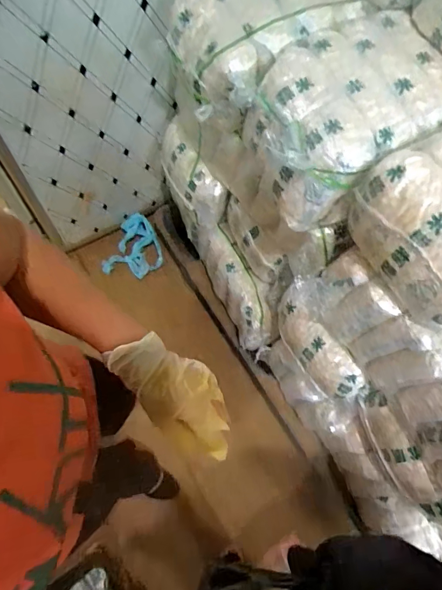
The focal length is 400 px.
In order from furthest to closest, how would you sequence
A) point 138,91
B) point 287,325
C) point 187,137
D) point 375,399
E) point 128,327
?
point 187,137
point 138,91
point 287,325
point 375,399
point 128,327

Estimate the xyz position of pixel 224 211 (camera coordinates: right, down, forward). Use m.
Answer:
(0.010, -0.231, 1.114)

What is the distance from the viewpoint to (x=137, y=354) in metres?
0.406

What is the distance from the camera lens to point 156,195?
142.7 cm

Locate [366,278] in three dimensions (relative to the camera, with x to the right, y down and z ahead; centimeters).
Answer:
(26.2, -3.0, 72.5)

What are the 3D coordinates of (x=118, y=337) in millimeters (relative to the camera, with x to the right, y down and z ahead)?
(-103, 43, 407)

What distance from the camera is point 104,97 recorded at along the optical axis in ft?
3.398

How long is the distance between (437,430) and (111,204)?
3.831 ft

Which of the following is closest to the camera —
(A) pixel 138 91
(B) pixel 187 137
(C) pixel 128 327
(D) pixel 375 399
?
(C) pixel 128 327

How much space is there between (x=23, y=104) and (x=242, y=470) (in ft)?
3.885

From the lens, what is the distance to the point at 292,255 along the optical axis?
96.8cm

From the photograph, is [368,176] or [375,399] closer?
[368,176]

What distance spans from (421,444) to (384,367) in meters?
0.158

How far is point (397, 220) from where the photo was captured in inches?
24.34

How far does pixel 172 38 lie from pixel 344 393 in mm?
841

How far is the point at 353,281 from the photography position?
0.735 metres

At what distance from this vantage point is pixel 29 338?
0.265 metres

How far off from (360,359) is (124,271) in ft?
3.087

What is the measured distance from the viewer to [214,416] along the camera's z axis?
42.6cm

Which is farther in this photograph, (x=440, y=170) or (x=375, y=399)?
(x=375, y=399)

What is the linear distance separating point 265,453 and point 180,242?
76.7 cm

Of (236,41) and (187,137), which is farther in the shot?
(187,137)

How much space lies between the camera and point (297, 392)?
105.0cm
